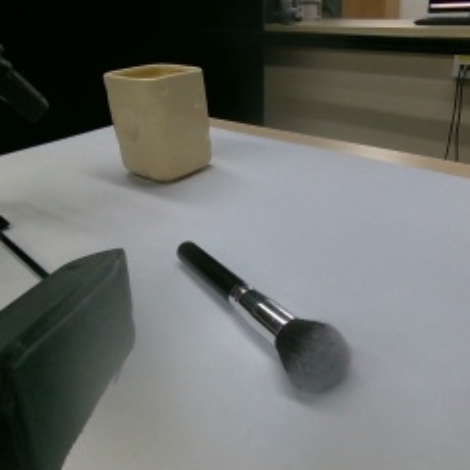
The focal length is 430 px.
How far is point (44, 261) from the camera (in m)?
0.33
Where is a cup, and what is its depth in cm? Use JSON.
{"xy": [157, 98], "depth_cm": 41.1}
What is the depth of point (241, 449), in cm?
18.6
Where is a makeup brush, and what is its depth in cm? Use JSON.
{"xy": [312, 347], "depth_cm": 20.6}
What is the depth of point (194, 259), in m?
0.30
